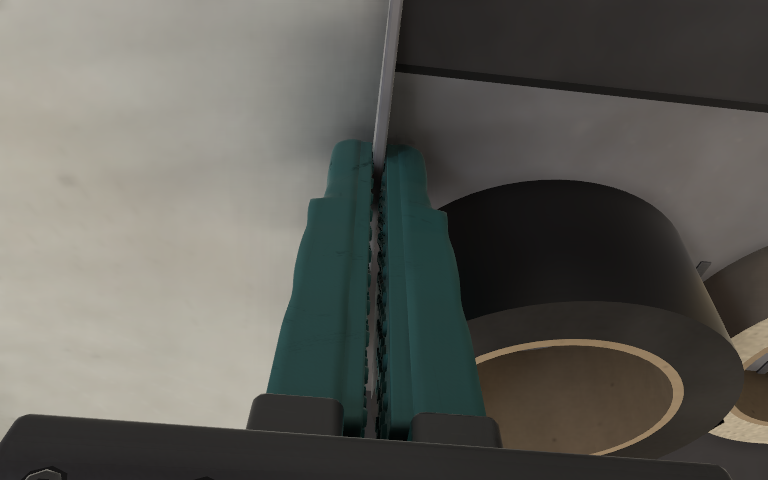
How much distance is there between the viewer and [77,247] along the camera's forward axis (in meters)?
0.208

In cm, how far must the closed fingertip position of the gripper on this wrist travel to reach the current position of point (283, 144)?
3.0

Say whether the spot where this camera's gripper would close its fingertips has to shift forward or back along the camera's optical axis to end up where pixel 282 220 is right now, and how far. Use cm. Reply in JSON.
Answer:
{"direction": "forward", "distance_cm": 2.9}

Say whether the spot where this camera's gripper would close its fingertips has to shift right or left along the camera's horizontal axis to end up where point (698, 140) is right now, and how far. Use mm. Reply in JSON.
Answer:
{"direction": "right", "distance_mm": 94}

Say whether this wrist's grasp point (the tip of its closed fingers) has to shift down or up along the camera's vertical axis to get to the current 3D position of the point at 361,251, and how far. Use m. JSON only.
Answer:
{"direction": "down", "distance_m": 0.024}

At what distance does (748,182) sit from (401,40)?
0.118 meters

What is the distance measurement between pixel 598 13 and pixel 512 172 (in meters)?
0.051

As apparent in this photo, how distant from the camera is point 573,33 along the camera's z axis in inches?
5.51

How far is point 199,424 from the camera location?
1.000 ft

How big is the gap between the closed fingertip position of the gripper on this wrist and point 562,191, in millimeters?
57

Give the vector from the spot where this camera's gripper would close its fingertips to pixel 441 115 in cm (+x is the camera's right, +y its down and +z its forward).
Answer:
(1.9, -1.4, -0.8)

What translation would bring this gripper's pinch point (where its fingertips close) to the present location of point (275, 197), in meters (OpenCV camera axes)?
(-0.034, 0.007, 0.021)

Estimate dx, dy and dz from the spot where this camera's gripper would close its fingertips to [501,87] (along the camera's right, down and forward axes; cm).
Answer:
(3.4, -2.0, -1.5)

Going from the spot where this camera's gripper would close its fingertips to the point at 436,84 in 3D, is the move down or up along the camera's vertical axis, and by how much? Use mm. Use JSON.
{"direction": "up", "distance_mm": 21}

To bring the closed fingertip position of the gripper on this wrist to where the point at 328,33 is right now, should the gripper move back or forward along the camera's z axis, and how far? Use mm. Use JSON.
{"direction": "back", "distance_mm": 19}

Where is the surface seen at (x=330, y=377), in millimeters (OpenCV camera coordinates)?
(-8, 20, 83)

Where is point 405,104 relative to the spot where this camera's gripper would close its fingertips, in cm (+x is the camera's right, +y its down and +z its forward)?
(0.8, -1.6, -1.0)

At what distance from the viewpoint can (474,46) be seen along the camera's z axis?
142 mm

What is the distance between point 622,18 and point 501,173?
5.4cm

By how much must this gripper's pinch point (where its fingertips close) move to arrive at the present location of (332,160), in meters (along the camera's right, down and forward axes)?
(-0.011, 0.000, -0.017)
